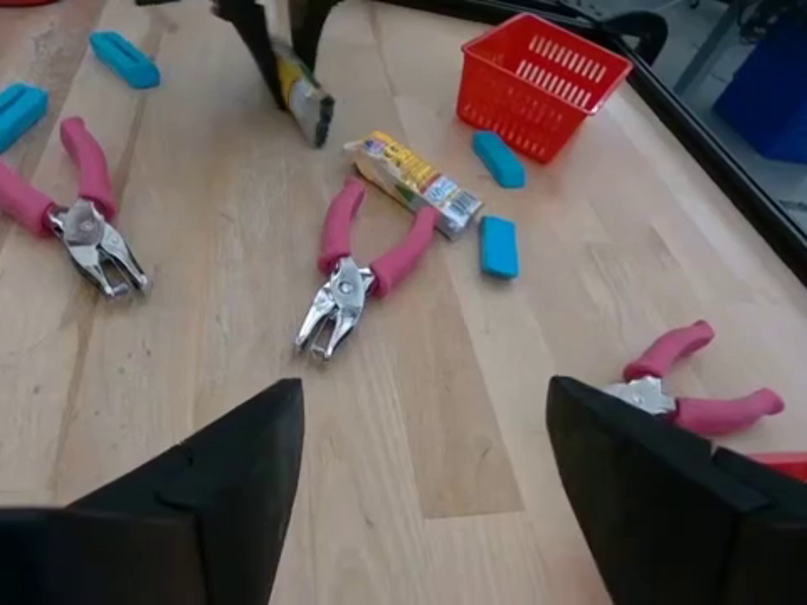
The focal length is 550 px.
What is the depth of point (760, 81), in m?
2.67
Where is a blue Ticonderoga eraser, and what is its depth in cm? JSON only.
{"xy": [12, 111], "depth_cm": 31.1}
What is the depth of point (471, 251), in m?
0.34
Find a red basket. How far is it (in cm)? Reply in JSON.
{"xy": [559, 66], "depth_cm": 50.2}
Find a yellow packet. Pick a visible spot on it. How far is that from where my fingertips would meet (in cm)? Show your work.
Where the fingertips would meet: pixel (424, 397), depth ≈ 10.9 cm
Yellow packet: pixel (394, 168), depth ≈ 34.9 cm
Forward = object depth - fingertip depth = 34.9 - 10.9 = 24.0 cm
Right of the fingertips ≈ 0.4 cm
Down from the fingertips ≈ -10.5 cm
Distance = √(forward² + right² + down²) = √(24.0² + 0.4² + (-10.5)²) = 26.2 cm
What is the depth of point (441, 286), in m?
0.32
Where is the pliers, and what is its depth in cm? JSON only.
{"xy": [76, 224], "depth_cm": 26.2}
